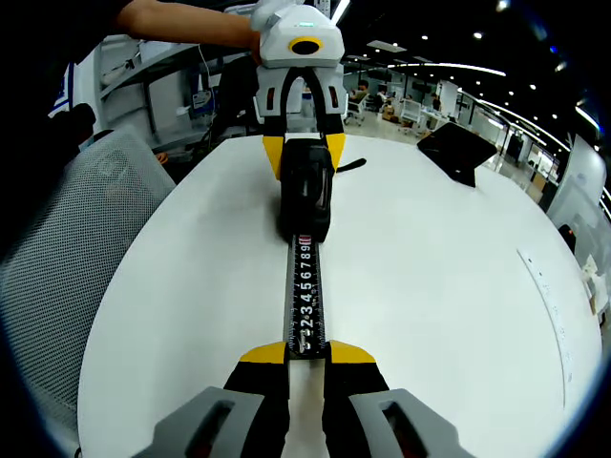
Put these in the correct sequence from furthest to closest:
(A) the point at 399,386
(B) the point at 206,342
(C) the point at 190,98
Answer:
(C) the point at 190,98, (B) the point at 206,342, (A) the point at 399,386

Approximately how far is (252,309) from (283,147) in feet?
0.519

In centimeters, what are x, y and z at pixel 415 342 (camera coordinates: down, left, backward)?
(7.9, -8.4, -12.9)

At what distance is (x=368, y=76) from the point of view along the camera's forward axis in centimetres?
380.8

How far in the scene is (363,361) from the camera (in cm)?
7.8

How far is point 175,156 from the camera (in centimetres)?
119.2

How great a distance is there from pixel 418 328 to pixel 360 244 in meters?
0.102

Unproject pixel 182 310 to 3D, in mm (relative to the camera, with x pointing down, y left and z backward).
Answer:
(59, 108, -142)

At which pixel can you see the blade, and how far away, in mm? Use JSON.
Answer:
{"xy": [305, 296], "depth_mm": 142}

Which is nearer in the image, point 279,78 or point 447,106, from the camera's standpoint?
point 279,78

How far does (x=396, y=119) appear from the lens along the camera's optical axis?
154.00 inches

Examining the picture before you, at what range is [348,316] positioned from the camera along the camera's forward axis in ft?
0.484

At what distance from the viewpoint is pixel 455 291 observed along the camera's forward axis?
0.160 metres

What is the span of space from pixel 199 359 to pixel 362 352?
11.6 centimetres

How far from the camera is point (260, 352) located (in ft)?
0.285

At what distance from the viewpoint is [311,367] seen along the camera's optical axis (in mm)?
117

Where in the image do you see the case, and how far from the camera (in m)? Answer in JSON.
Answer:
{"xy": [305, 195], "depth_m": 0.168}

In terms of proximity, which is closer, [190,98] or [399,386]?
[399,386]

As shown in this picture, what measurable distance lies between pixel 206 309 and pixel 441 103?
601.1 cm
